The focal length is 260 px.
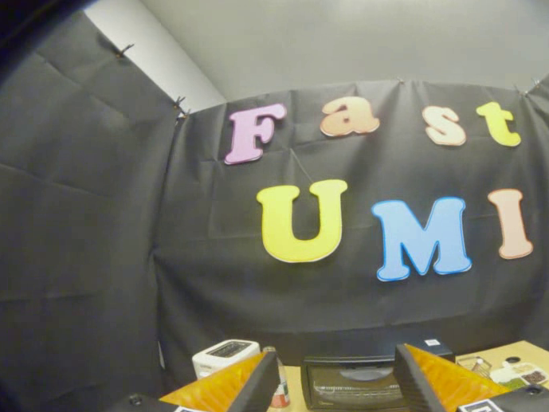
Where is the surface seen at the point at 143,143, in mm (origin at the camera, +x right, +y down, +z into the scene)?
(-665, -367, 1130)

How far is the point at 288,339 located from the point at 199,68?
2.43 m

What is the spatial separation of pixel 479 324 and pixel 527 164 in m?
0.89

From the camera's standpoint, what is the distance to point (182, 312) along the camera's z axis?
998mm

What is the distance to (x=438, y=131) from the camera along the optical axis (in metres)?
0.94

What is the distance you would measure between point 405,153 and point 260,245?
2.424 ft

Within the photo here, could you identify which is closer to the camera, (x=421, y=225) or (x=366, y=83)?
(x=421, y=225)

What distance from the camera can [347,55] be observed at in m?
1.64

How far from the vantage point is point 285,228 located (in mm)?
975

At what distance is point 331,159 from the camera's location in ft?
3.38

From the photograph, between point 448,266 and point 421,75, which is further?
point 421,75

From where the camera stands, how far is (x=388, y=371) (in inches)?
14.76

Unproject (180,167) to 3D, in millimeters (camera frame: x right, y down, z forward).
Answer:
(-485, -230, 1237)

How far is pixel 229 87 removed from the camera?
2194mm

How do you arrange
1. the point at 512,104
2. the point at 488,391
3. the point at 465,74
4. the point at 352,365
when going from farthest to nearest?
the point at 465,74 → the point at 512,104 → the point at 352,365 → the point at 488,391

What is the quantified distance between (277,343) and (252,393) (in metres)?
0.91

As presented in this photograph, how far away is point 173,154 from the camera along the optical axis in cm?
128.6

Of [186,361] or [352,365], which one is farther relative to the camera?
[186,361]

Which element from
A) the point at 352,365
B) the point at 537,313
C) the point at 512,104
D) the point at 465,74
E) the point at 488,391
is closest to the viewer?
the point at 488,391

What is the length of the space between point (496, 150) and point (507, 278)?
0.68m

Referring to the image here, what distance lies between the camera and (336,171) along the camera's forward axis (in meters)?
1.01

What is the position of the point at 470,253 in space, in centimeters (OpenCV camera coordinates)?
(73.4, 18.2, 74.0)

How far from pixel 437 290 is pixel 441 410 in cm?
90.7
